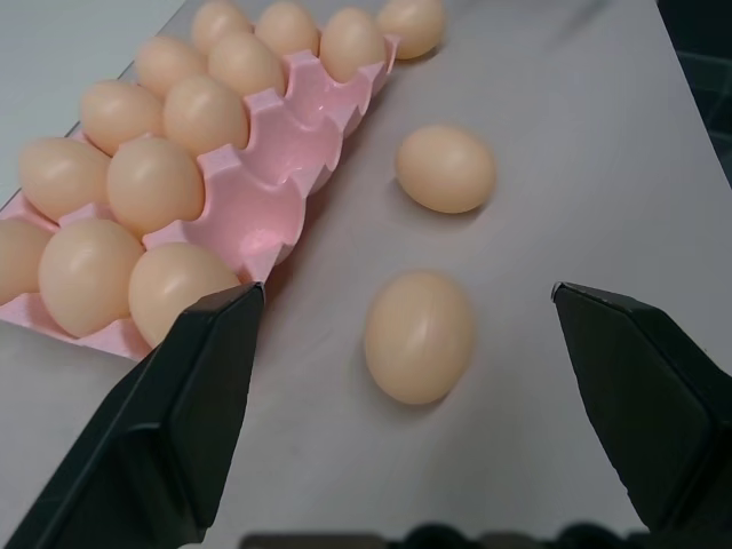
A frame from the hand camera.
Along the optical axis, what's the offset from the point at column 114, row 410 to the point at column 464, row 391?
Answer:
About 0.103 meters.
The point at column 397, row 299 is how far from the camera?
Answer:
About 0.152 meters.
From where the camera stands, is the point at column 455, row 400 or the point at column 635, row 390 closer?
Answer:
The point at column 635, row 390.
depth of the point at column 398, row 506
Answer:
About 0.144 meters.
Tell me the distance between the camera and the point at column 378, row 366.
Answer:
About 0.149 meters.
